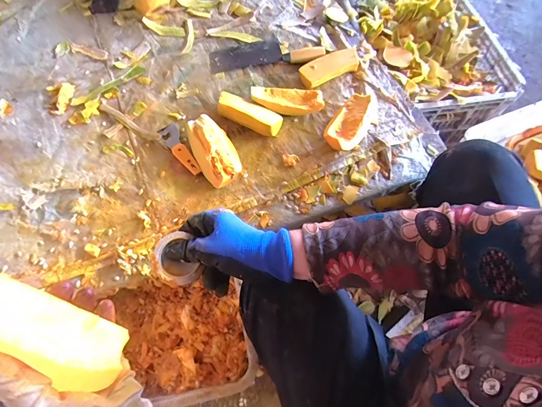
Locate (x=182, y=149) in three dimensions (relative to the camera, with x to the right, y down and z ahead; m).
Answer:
(-0.175, -0.107, 0.604)

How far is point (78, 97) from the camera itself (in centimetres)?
68.0

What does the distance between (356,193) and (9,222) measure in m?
0.643

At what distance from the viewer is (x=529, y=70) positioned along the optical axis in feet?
3.735

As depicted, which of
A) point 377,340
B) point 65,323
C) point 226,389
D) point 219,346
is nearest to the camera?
point 65,323

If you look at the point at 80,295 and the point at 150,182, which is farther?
the point at 150,182

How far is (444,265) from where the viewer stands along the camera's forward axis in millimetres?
296

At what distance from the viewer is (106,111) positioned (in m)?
0.663

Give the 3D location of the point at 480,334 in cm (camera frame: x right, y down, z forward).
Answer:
(16.9, 10.6, 24.6)

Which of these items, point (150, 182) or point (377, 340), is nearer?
point (377, 340)

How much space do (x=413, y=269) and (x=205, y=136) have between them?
0.434 m

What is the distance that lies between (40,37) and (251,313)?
2.842 ft

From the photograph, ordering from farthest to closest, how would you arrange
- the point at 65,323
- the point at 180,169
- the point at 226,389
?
the point at 180,169 > the point at 226,389 > the point at 65,323

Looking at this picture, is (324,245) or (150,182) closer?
(324,245)

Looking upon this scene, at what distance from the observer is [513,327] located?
22.5 cm

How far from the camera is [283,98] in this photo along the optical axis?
0.666 m

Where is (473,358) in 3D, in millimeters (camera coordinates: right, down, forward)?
(152, 116, 228)

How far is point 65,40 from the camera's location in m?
0.761

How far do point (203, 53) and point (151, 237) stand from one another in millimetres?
478

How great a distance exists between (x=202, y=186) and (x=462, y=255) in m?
0.445

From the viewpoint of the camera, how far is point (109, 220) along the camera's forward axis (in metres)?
0.551

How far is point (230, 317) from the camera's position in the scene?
0.566m

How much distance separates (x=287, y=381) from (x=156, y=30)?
82.8 cm
